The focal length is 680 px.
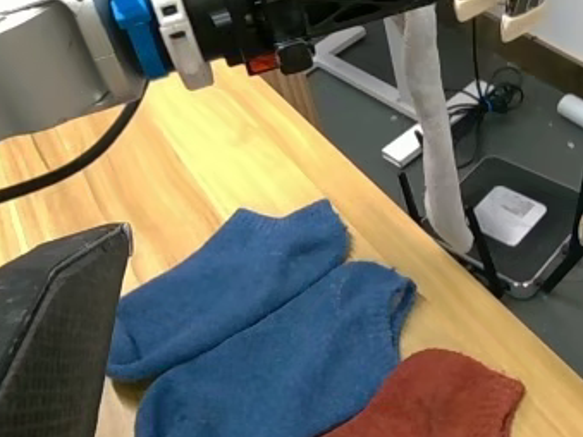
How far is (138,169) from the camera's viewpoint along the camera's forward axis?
56.0 cm

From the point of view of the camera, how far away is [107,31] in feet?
0.770

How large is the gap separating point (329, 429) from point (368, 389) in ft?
0.093

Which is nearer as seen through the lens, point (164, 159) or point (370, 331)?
point (370, 331)

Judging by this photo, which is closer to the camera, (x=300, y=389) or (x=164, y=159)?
(x=300, y=389)

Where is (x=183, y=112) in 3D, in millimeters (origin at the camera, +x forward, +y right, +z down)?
(600, -96, -94)

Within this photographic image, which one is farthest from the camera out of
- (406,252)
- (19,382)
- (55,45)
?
(406,252)

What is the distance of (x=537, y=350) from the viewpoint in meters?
0.356

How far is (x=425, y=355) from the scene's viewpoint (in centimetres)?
35.2

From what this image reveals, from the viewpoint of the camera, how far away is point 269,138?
0.542 meters

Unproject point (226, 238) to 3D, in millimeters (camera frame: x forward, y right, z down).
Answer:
(470, -44, 13)

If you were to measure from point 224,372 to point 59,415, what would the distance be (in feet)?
1.046

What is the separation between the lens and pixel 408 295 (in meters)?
0.392

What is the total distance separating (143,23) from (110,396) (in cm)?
25.0

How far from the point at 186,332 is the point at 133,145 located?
0.229 metres

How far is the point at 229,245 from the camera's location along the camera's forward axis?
46.4 centimetres

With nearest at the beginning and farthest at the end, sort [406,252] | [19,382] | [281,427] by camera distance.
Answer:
[19,382]
[281,427]
[406,252]

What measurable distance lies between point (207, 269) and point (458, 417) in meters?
0.193

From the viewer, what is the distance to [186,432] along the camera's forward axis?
0.366 m

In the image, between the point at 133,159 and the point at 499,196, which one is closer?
the point at 133,159

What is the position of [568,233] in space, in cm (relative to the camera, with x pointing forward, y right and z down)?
(106.3, 43.8, 2.3)

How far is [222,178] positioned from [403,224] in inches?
6.14

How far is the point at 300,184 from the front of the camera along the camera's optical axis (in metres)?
0.493
